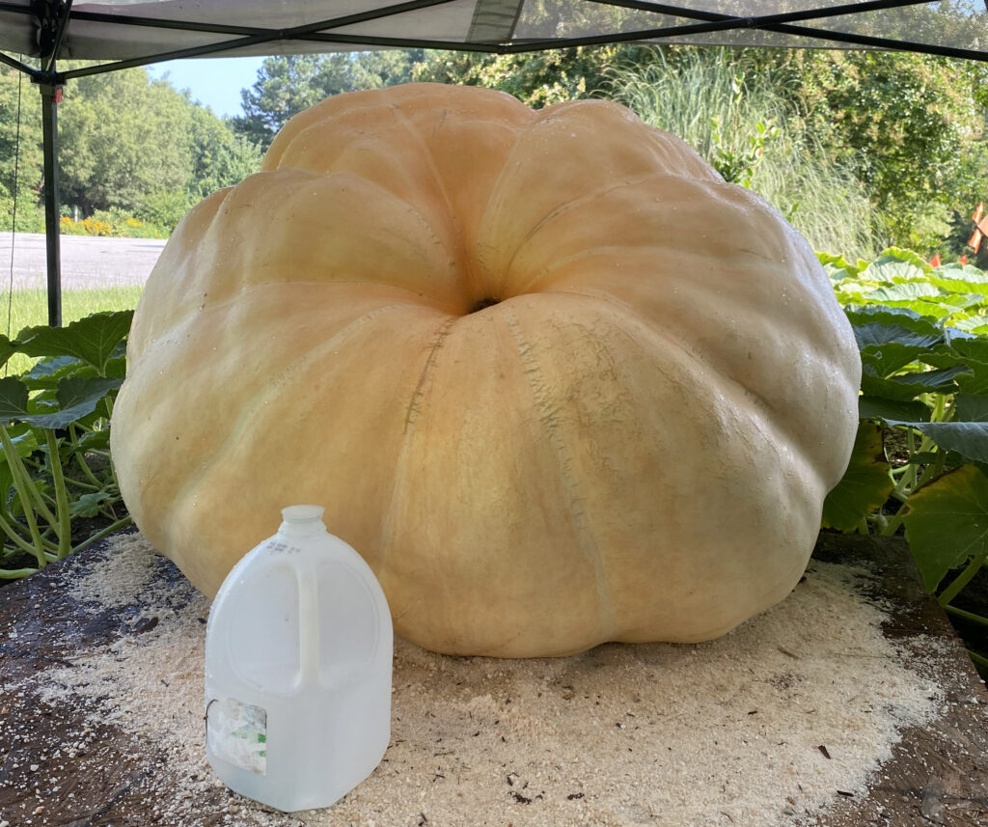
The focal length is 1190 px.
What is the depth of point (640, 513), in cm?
116.3
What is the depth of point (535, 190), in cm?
128.3
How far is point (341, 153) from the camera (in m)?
1.319
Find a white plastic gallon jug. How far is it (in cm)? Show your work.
Position in the image: (297, 668)
Endpoints: (291, 811), (306, 505)
Span in the image = sqrt((306 - 291)^2 + (811 - 505)^2) = 306 px
Physical span: about 27.1 cm
Depth = focal length * physical span / span in the image = 1190 * 27.1 / 306 = 105.4 cm
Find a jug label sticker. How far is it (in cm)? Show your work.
Position in the image: (238, 734)
Endpoints: (215, 701), (264, 773)
Span in the image = sqrt((264 - 215)^2 + (773 - 701)^2) = 87 px
Physical span: about 7.7 cm
Depth = focal length * physical span / span in the image = 1190 * 7.7 / 87 = 105.3 cm
